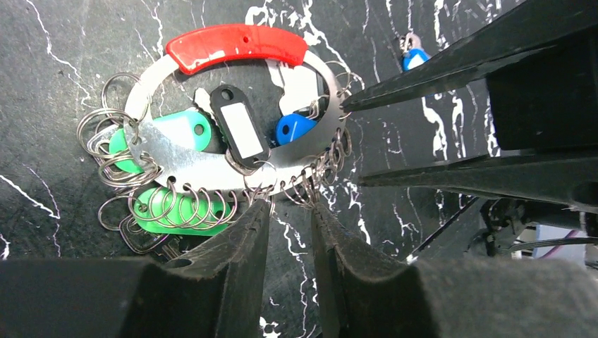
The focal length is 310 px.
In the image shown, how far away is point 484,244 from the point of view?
0.345 meters

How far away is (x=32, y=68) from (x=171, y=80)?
54 mm

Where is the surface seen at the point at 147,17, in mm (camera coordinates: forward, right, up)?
(145, -70, 74)

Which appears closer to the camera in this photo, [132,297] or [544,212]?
[132,297]

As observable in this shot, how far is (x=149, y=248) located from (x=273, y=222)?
0.233 feet

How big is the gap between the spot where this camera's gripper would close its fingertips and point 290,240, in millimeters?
53

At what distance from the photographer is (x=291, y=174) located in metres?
0.183

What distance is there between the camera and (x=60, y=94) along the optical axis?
12.8 cm

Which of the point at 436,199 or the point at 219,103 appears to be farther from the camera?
the point at 436,199

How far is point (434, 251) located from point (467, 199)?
0.070m

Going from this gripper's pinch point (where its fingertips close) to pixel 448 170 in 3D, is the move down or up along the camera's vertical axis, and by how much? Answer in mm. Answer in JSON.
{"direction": "up", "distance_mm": 18}

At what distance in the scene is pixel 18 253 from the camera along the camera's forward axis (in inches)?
4.81

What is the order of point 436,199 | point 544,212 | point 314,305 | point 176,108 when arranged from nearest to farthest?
point 176,108 < point 314,305 < point 436,199 < point 544,212

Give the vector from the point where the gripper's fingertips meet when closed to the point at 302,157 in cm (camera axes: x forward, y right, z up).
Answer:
(3.6, 0.8, 2.7)

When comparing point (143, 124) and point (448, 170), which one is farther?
point (143, 124)

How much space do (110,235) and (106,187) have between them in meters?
0.022

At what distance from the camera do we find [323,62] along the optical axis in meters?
0.203

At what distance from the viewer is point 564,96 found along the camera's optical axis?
12.0 centimetres

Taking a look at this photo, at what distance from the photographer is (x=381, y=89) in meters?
0.128

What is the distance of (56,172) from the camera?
0.128 m

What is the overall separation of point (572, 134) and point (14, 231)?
0.747ft

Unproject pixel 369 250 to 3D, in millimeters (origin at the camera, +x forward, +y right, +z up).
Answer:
(86, 21, -22)

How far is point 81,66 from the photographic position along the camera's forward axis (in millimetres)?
131

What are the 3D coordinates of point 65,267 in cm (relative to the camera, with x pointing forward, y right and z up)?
(3.3, -2.5, -1.0)

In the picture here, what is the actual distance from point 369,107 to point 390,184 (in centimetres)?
3.7

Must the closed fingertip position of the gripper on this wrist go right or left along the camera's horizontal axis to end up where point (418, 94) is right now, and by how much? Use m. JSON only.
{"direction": "right", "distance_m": 0.056}

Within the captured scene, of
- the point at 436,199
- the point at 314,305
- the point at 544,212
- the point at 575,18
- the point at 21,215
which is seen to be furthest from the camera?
the point at 544,212
